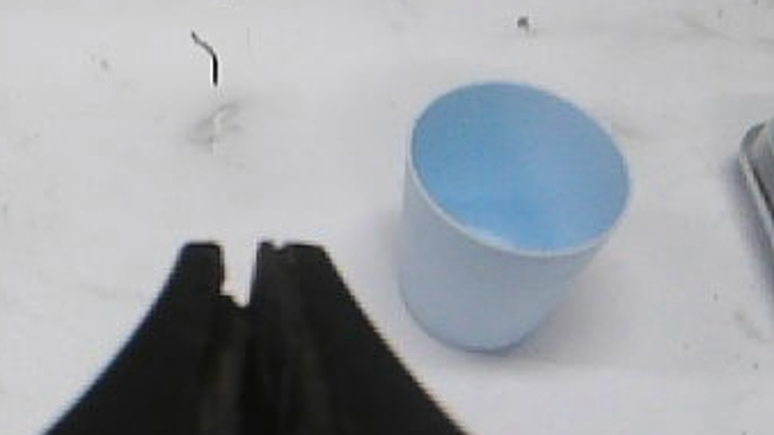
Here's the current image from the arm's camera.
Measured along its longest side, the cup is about 0.100 metres.
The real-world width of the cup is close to 0.070 metres.
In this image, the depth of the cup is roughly 0.449 metres.
